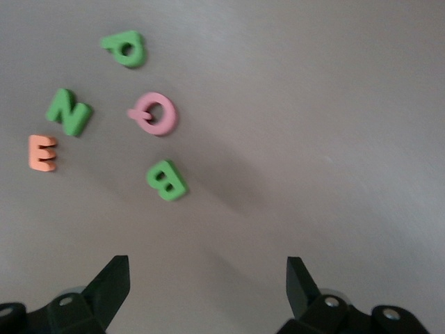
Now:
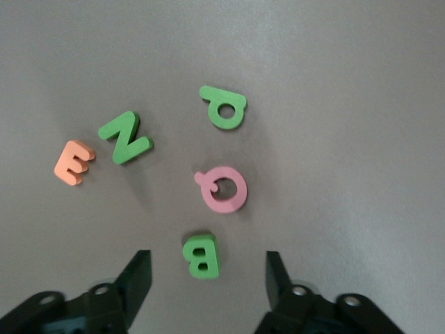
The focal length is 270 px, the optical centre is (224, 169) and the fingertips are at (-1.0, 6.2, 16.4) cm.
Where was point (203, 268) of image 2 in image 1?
[170, 189]
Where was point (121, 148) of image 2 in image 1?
[67, 121]
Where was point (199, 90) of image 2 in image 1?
[99, 43]
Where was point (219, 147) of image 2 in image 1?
[138, 82]
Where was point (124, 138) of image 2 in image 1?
[65, 111]
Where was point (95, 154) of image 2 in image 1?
[55, 139]
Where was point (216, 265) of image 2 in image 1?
[179, 182]
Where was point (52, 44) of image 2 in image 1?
out of view
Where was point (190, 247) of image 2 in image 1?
[151, 175]
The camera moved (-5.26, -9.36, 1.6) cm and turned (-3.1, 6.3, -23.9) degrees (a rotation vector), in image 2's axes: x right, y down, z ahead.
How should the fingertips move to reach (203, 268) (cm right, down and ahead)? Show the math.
Match in image 1: (170, 189)
Lens distortion: small
Corrected for the turn = (170, 189) rotated by (3.1, -6.3, 23.9) degrees = (139, 145)
Disparity in y = 145 − 268 = -123 px
Pixels from centre = 145 − 169 = -24 px
Depth = (focal length × move down − pixels from centre × move ahead) / disparity = (270 × (-9.36) − (-24) × 1.6) / (-123) = (-2527.2 − (-38.4)) / (-123) = -2488.8 / (-123) = 20.2 cm
Right of the camera = (x − centre x) × depth / focal length = (203 − 224) × 20.2 / 270 = -1.6 cm
Down from the camera = (y − centre y) × depth / focal length = (268 − 169) × 20.2 / 270 = 7.4 cm
From the fingertips = (right, down, depth) − fingertips = (-1.6, 7.4, 20.2) − (-1.0, 6.2, 16.4) = (-0.6, 1.2, 3.8) cm
If I closed now, would that point be between the fingertips? no
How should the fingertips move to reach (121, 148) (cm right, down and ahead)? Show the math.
Match in image 1: (67, 121)
Lens distortion: small
Corrected for the turn = (67, 121) rotated by (3.1, -6.3, 23.9) degrees = (62, 31)
Disparity in y = 31 − 148 = -117 px
Pixels from centre = 31 − 169 = -138 px
Depth = (focal length × move down − pixels from centre × move ahead) / disparity = (270 × (-9.36) − (-138) × 1.6) / (-117) = (-2527.2 − (-220.8)) / (-117) = -2306.4 / (-117) = 19.7 cm
Right of the camera = (x − centre x) × depth / focal length = (121 − 224) × 19.7 / 270 = -7.5 cm
Down from the camera = (y − centre y) × depth / focal length = (148 − 169) × 19.7 / 270 = -1.5 cm
From the fingertips = (right, down, depth) − fingertips = (-7.5, -1.5, 19.7) − (-1.0, 6.2, 16.4) = (-6.5, -7.7, 3.3) cm
If I closed now, would that point be between the fingertips? no
